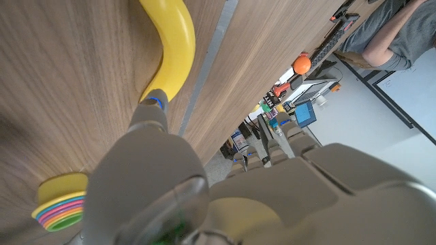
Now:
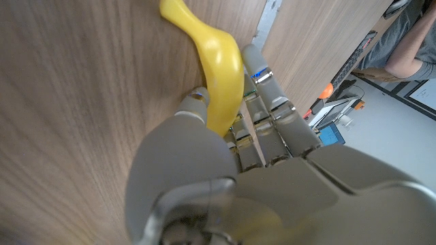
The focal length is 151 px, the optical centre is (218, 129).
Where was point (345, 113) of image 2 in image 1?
[322, 94]
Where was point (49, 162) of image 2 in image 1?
[58, 78]
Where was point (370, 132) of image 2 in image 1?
[339, 113]
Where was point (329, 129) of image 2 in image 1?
[305, 106]
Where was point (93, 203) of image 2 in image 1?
[88, 124]
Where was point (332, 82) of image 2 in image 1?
[311, 58]
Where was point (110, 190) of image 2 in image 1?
[102, 115]
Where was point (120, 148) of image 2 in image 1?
[113, 78]
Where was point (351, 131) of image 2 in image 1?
[324, 111]
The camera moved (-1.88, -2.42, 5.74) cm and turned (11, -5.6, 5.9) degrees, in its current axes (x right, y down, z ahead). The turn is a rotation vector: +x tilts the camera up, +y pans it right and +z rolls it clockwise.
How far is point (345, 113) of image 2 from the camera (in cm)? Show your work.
In image 1: (322, 94)
Lens distortion: small
With the camera's turn undone = (322, 94) rotated by (-11, 5.6, -5.9) degrees = (338, 111)
Shift in x = 338 - 345 = -7 px, too small to triangulate
Depth by eye: about 168.9 cm
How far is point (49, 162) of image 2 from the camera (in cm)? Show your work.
In image 1: (58, 78)
Lens distortion: small
With the camera's turn undone = (58, 78) rotated by (-11, 5.6, -5.9) degrees = (88, 125)
Shift in x = 88 - 49 = 39 px
Pixels from centre = 88 - 218 = -130 px
Depth = (focal length * move right - pixels from centre * move ahead) / shift = (151 * (-1.88) - (-130) * 5.74) / 39 = (-283.88 - (-746.2)) / 39 = 462.32 / 39 = 11.9 cm
